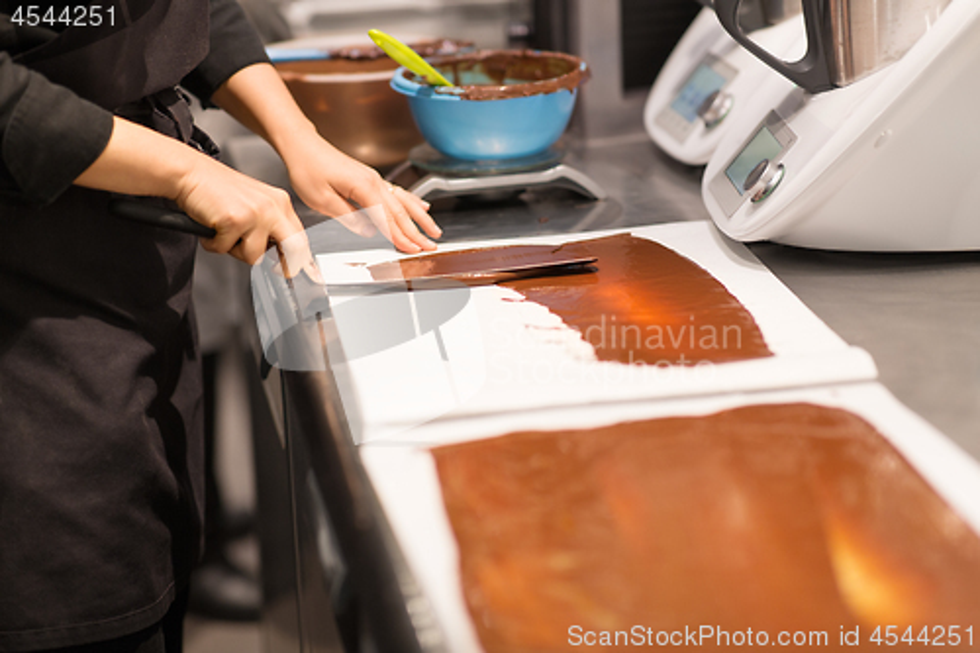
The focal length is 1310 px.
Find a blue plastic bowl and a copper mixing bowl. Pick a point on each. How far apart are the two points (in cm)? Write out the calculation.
Blue plastic bowl: pixel (494, 102), depth ~ 131.8 cm
Copper mixing bowl: pixel (359, 100), depth ~ 143.7 cm
Offset across the image ~ 15.0 cm
Depth offset = 143.7 - 131.8 = 11.9 cm
Total distance = sqrt(offset across the image**2 + depth offset**2) = sqrt(15.0**2 + 11.9**2) = 19.1 cm
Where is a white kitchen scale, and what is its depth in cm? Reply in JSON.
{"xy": [492, 175], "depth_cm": 136.0}
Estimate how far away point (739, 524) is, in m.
0.88
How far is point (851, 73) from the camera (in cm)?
116.2
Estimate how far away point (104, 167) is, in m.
1.00
